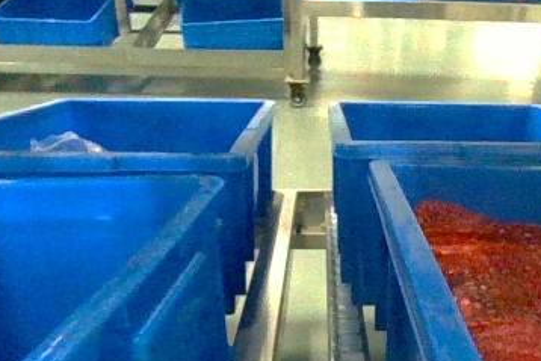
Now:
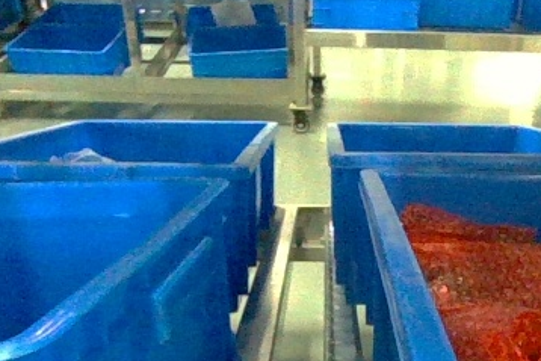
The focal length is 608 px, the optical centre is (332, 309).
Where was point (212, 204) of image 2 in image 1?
[205, 209]
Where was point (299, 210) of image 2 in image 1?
[299, 195]
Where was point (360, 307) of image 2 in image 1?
[368, 308]
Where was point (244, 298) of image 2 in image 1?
[241, 299]
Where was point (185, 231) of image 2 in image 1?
[173, 250]
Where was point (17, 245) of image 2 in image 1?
out of view
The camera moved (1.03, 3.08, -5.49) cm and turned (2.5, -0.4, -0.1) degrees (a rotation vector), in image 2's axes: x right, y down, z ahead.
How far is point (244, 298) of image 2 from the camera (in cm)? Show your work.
Match in image 1: (241, 299)
Lens distortion: small
Corrected for the turn = (241, 299) rotated by (-2.5, 0.4, 0.1) degrees = (245, 325)
Disparity in y = 325 - 298 = 27 px
Pixels from centre = 325 - 309 = 16 px
Depth = (focal length * move down - pixels from centre * move ahead) / disparity = (608 * 3.08 - 16 * (-5.49)) / 27 = (1872.64 - (-87.84)) / 27 = 1960.48 / 27 = 72.6 cm
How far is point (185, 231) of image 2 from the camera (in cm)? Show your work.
Match in image 1: (173, 250)
Lens distortion: small
Corrected for the turn = (173, 250) rotated by (-2.5, 0.4, 0.1) degrees = (178, 276)
Disparity in y = 276 - 231 = 45 px
Pixels from centre = 276 - 309 = -33 px
Depth = (focal length * move down - pixels from centre * move ahead) / disparity = (608 * 3.08 - (-33) * (-5.49)) / 45 = (1872.64 - 181.17) / 45 = 1691.47 / 45 = 37.6 cm
